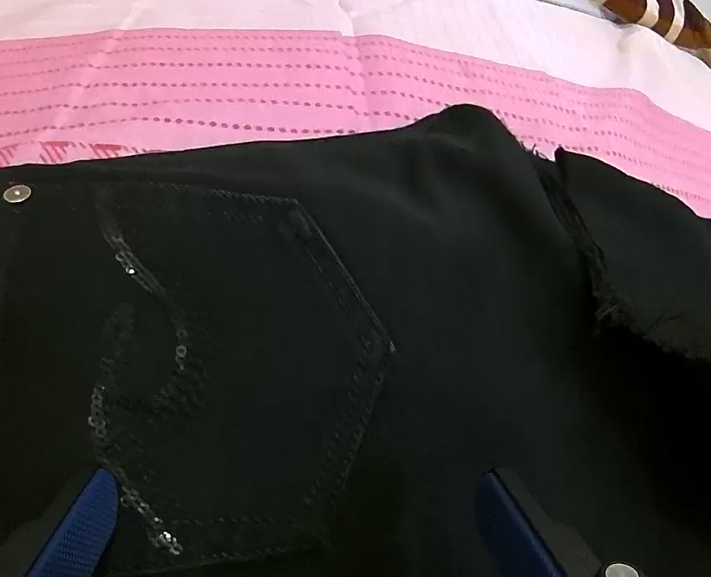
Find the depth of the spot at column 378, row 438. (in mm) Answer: Its depth is about 135 mm.
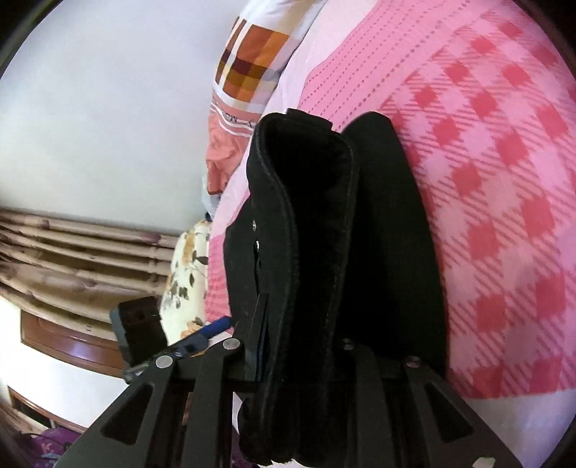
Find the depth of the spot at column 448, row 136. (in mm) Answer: Its depth is about 64 mm.
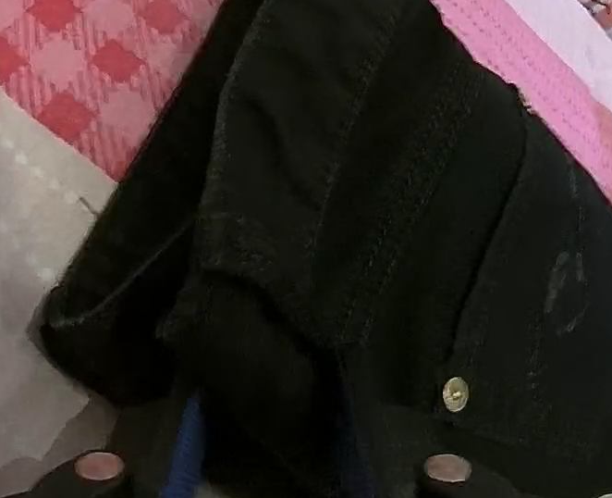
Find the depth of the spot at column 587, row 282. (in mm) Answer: Its depth is about 216 mm.
